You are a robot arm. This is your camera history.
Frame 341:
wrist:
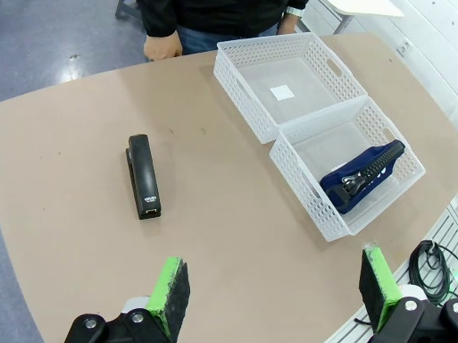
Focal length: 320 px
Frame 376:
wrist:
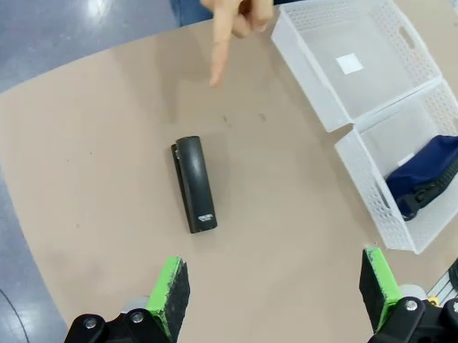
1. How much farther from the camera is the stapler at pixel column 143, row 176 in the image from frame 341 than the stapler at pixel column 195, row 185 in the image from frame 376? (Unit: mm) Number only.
56
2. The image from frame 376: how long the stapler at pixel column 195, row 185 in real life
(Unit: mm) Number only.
112
